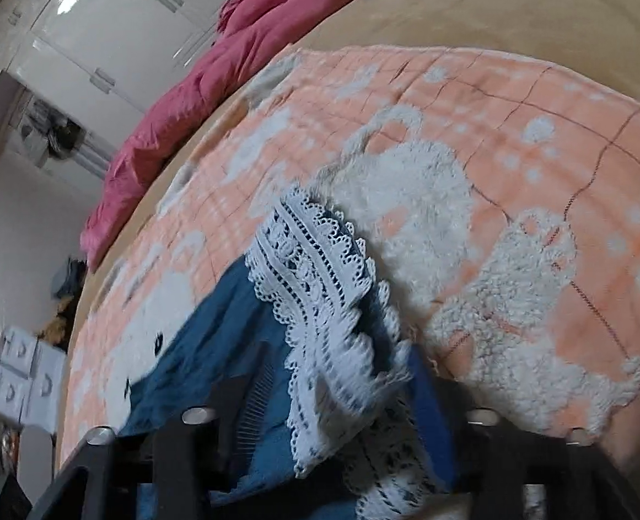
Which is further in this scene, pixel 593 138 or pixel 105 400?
pixel 105 400

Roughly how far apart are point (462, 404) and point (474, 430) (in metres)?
0.011

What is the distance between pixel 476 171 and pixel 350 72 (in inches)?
10.88

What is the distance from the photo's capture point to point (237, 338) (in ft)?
0.795

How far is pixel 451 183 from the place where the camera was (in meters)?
0.196

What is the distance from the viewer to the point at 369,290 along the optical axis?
6.93 inches

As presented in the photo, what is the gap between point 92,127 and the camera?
2190mm

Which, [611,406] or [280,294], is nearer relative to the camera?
[611,406]

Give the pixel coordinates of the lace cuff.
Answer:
[322,303]

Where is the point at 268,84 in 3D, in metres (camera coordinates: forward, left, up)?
(0.571, 0.100, 0.330)

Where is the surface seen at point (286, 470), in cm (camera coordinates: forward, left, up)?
(15.9, 2.0, -11.4)

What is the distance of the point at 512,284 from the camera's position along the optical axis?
0.463 ft

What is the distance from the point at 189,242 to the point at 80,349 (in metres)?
0.626

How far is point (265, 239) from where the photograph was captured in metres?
0.248

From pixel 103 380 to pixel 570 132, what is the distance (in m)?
0.709

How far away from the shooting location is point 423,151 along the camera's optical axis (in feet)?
0.747

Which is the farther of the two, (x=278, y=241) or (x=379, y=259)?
(x=278, y=241)

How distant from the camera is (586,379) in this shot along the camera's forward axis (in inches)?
3.97
